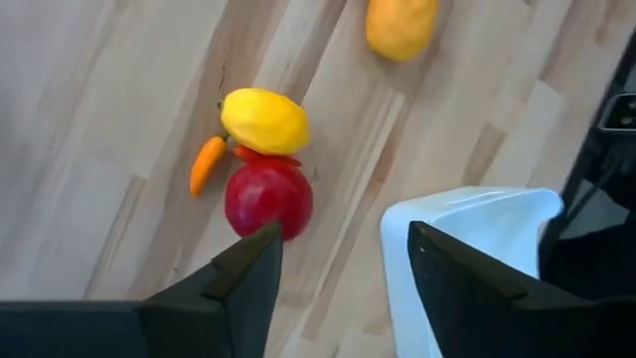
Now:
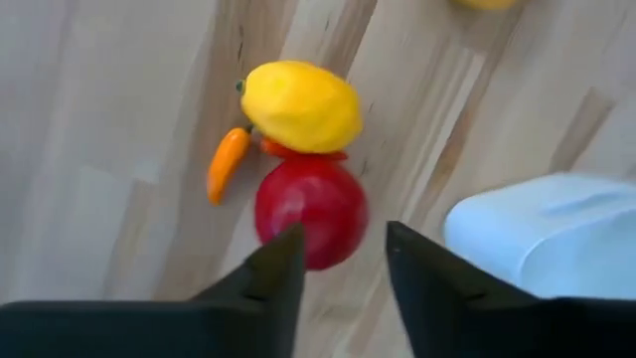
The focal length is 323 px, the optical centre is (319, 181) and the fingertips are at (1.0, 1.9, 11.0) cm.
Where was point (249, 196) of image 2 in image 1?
[222, 191]
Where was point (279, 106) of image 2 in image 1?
[248, 117]
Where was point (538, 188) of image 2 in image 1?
[450, 195]
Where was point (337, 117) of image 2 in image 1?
[289, 127]
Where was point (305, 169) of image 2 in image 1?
[266, 165]
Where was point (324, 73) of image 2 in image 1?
[282, 97]
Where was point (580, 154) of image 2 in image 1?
[485, 173]
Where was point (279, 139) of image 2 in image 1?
[247, 143]
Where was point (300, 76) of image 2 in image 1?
[264, 97]
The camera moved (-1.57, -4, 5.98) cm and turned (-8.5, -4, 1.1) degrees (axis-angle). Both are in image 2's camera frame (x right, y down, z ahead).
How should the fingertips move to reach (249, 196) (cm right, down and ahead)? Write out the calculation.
Match in image 1: (222, 191)
Lens distortion: small
With the camera's turn undone = (222, 191) rotated by (8.5, 4, -1.1) degrees = (245, 145)
Disparity in y = 145 - 196 = -51 px
Pixels from centre = 145 - 181 = -36 px
Depth = (focal length × move down - pixels from centre × move ahead) / disparity = (323 × (-4) - (-36) × 5.98) / (-51) = (-1292 - (-215.28)) / (-51) = -1076.72 / (-51) = 21.1 cm
Right of the camera = (x - centre x) × depth / focal length = (249 - 319) × 21.1 / 323 = -4.6 cm
Down from the camera = (y - centre y) × depth / focal length = (196 - 181) × 21.1 / 323 = 1.0 cm
From the fingertips = (right, down, depth) - fingertips = (-4.6, 1.0, 21.1) - (1.0, 1.9, 11.0) = (-5.6, -0.9, 10.1) cm
Would the fingertips close on that exact spot? no
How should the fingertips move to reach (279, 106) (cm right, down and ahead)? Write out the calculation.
Match in image 1: (248, 117)
Lens distortion: small
With the camera's turn undone = (248, 117) rotated by (8.5, 4, -1.1) degrees = (267, 68)
Disparity in y = 68 - 106 = -38 px
Pixels from centre = 68 - 181 = -113 px
Depth = (focal length × move down - pixels from centre × move ahead) / disparity = (323 × (-4) - (-113) × 5.98) / (-38) = (-1292 - (-675.74)) / (-38) = -616.26 / (-38) = 16.2 cm
Right of the camera = (x - centre x) × depth / focal length = (279 - 319) × 16.2 / 323 = -2.0 cm
Down from the camera = (y - centre y) × depth / focal length = (106 - 181) × 16.2 / 323 = -3.8 cm
From the fingertips = (right, down, depth) - fingertips = (-2.0, -3.8, 16.2) - (1.0, 1.9, 11.0) = (-3.0, -5.7, 5.2) cm
Would the fingertips close on that exact spot? no
